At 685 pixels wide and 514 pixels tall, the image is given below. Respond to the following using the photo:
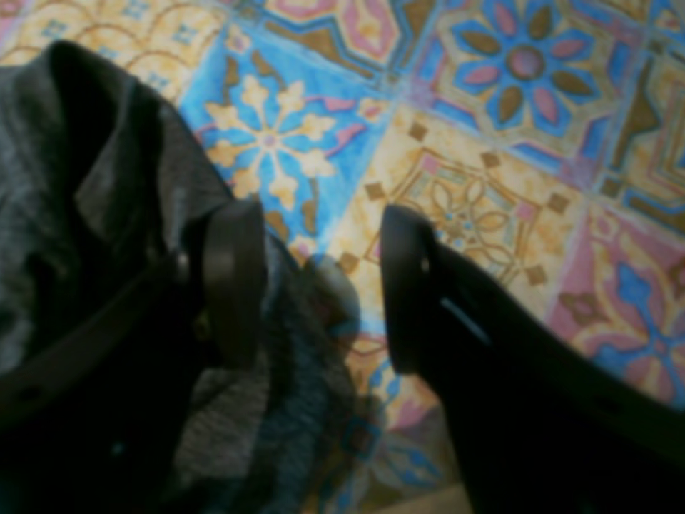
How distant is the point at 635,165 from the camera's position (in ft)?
0.592

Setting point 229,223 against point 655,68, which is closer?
point 229,223

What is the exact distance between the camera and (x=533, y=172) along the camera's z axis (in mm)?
177

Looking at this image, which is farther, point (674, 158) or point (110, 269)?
point (674, 158)

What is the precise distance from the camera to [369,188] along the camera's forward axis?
172 millimetres

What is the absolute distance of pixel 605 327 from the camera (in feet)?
0.542

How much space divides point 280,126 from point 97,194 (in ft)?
0.267

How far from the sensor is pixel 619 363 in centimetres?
16.2

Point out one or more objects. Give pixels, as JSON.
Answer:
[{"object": "t-shirt", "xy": [2, 235]}]

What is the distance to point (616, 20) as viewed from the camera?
7.69 inches

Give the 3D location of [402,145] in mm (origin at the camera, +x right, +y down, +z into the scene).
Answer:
(26, -49, 177)

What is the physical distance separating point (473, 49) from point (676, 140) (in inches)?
3.91

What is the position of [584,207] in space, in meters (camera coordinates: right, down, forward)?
(0.103, -0.021, 0.175)

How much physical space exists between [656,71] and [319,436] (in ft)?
0.725

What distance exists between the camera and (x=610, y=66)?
0.623ft

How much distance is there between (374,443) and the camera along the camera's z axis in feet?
0.498

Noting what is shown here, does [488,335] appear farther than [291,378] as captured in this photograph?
No

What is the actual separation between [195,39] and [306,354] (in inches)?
6.15
